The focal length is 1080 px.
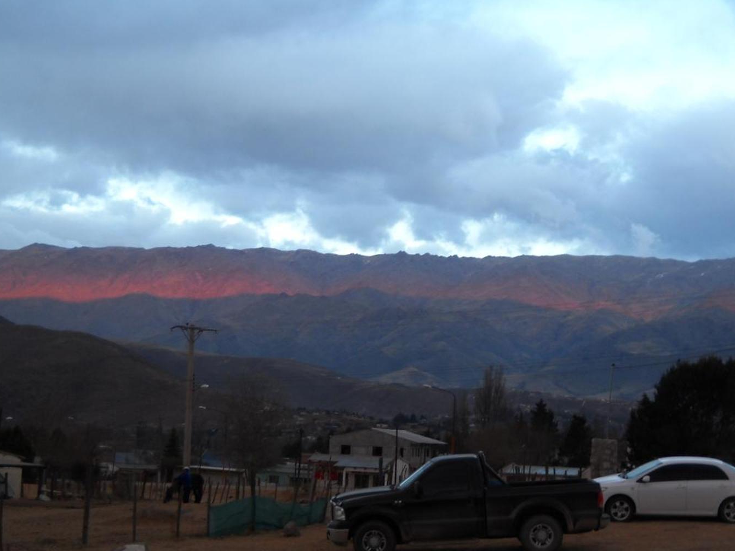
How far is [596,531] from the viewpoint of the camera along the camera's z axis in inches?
772

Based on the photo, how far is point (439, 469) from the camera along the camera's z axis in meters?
19.2

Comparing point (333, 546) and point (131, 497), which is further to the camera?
point (131, 497)

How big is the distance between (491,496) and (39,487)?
3513cm

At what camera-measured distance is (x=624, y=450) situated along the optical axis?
58306 mm

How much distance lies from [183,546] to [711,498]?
37.5 ft

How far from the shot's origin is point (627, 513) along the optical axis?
23.9 metres

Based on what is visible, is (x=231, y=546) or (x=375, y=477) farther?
(x=375, y=477)

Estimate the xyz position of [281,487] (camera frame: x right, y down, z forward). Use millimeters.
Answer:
(-5427, 13407, 68232)

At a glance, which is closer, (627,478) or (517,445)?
(627,478)

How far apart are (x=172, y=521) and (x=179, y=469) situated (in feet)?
107

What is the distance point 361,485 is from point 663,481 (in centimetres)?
5037

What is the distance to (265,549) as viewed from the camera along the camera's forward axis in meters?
21.4

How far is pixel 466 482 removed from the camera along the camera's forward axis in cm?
1907

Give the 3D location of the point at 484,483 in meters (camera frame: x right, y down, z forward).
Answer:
(2.09, 3.71, 19.04)

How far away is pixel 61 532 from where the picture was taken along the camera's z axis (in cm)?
2828

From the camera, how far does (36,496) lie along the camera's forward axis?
54340mm

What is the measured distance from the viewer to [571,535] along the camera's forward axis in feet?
70.2

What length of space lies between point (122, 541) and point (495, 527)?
9.08 metres

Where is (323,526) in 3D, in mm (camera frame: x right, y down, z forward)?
(-1104, 6410, 27517)

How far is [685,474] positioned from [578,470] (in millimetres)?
32147

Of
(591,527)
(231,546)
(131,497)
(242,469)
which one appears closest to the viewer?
(591,527)

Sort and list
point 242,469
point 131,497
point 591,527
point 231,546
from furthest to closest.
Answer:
point 242,469 > point 131,497 > point 231,546 > point 591,527
